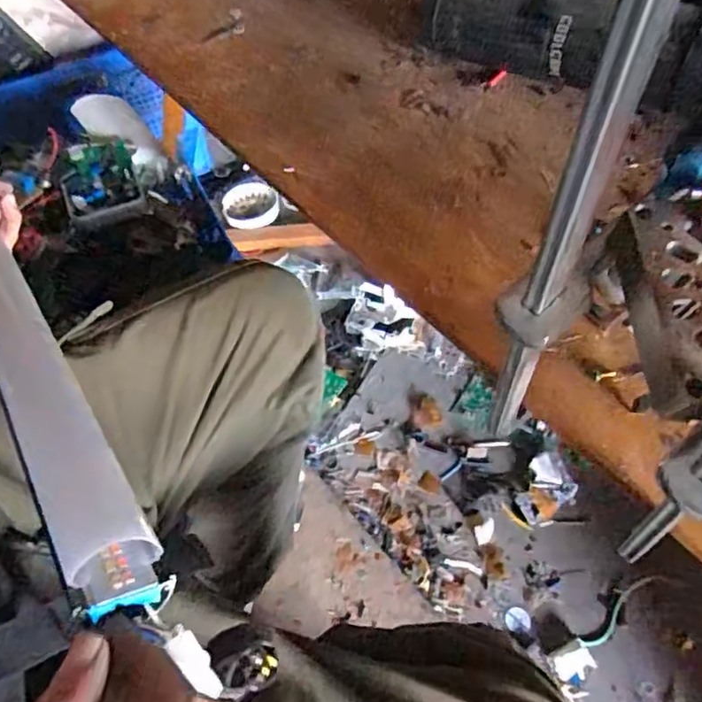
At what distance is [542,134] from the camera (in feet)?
1.228

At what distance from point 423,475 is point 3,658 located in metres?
0.751

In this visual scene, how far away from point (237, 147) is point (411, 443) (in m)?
0.742

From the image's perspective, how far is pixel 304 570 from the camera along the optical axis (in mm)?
920

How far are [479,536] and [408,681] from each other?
1.971 ft

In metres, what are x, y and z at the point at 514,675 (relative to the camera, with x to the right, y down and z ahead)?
(0.107, 0.213, 0.411)

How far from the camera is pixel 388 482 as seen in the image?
1021 millimetres

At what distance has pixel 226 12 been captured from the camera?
492mm

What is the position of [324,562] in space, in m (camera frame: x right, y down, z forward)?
(-0.041, 0.316, 0.931)

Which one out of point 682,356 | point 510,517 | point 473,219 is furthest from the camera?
point 510,517

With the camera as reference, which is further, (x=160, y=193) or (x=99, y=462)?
(x=160, y=193)

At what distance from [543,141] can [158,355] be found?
33.5 centimetres

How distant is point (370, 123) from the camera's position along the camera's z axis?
1.320 ft

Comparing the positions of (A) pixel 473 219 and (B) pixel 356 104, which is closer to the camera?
(A) pixel 473 219

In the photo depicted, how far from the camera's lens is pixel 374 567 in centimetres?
93.2

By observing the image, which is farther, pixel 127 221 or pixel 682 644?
pixel 682 644

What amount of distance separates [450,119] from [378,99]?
5.5 cm

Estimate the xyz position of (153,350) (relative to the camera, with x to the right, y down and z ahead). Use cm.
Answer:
(-16.4, -0.1, 51.0)

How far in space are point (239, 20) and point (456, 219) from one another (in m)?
0.271

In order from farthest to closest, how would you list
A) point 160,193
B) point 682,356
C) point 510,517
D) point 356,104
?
point 510,517
point 160,193
point 356,104
point 682,356

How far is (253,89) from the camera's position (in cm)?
43.7

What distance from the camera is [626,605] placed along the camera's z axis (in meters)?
0.893

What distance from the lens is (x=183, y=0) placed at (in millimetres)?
514
